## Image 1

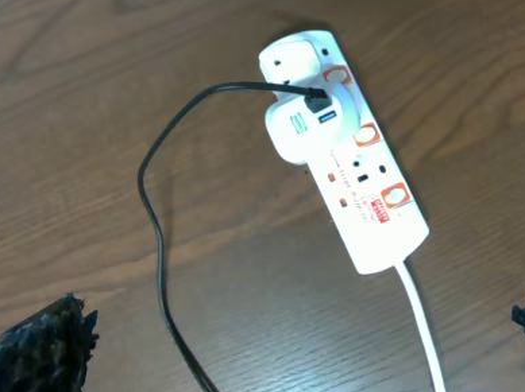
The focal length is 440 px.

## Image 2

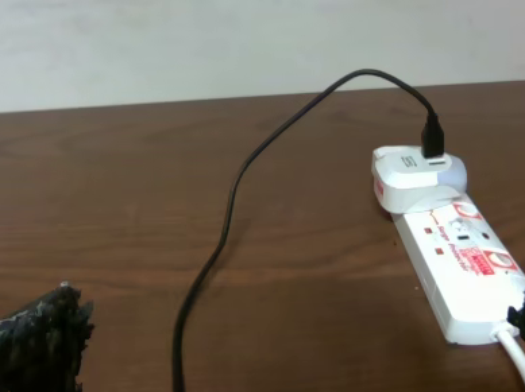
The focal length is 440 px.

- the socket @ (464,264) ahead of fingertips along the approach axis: 16.8cm.
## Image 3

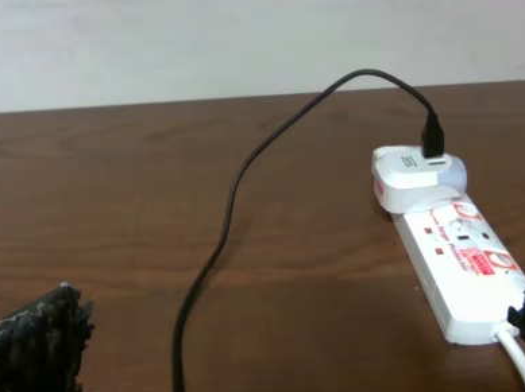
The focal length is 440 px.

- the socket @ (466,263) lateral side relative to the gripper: Right.
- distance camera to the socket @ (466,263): 29.5cm.
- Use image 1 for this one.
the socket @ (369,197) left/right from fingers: Right 6.1cm.
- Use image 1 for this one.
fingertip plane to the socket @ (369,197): 23.3cm.
